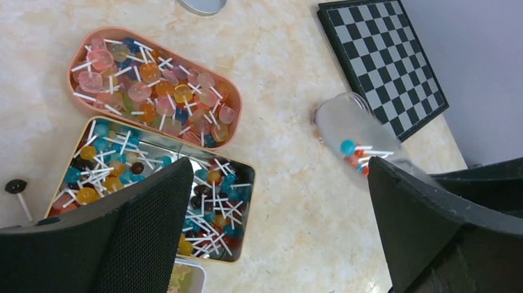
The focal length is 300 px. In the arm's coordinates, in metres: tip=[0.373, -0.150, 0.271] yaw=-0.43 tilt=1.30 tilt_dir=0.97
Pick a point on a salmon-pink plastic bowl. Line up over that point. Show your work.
Salmon-pink plastic bowl: at (109, 32)
Where the gripper would land: (164, 210)
Gap right in the picture ≈ -0.095 m
Gap up in the picture ≈ 0.179 m
Picture right, in the arm's axes = (cos(yaw), sin(yaw)) = (cos(-0.43), sin(-0.43)) = (0.909, -0.417)
Picture up, in the arm's axes = (-sin(yaw), cos(yaw)) = (0.417, 0.909)
Move = gap right × picture right + gap up × picture up = -0.095 × (0.909, -0.417) + 0.179 × (0.417, 0.909) = (-0.012, 0.202) m
Goal = tip + move = (0.373, -0.150) + (-0.012, 0.202) = (0.361, 0.052) m
Length of the move = √((-0.012)² + 0.202²) = 0.202 m
Lined up before the move (within 0.02 m)? 0.202 ≥ 0.02, so no
